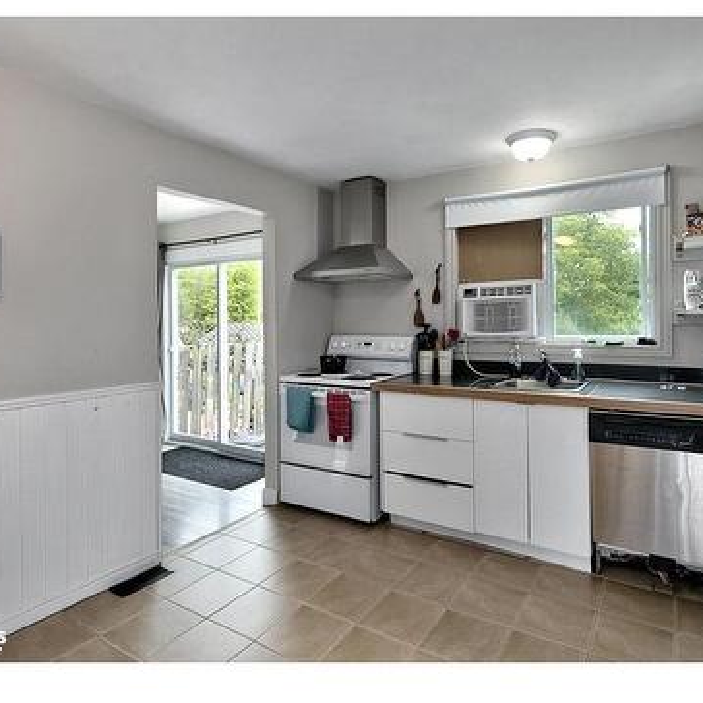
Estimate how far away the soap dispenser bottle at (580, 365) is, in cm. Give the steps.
Opposite edges: (576, 348), (581, 383)
Real size ≈ 21.6 cm
Size in the image = √((581 − 576)² + (383 − 348)²) = 35 px
Focal length ≈ 460 px
Depth = focal length × real size / size in the image = 460 × 21.6 / 35 = 283.9 cm
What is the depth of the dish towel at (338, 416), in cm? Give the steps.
Opposite edges: (339, 391), (342, 442)
Real size ≈ 31.6 cm
Size in the image = √((342 − 339)² + (442 − 391)²) = 51 px
Depth = focal length × real size / size in the image = 460 × 31.6 / 51 = 285.0 cm
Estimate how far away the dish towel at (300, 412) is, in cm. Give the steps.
Opposite edges: (299, 385), (299, 432)
Real size ≈ 29.8 cm
Size in the image = 432 − 385 = 47 px
Depth = focal length × real size / size in the image = 460 × 29.8 / 47 = 291.7 cm
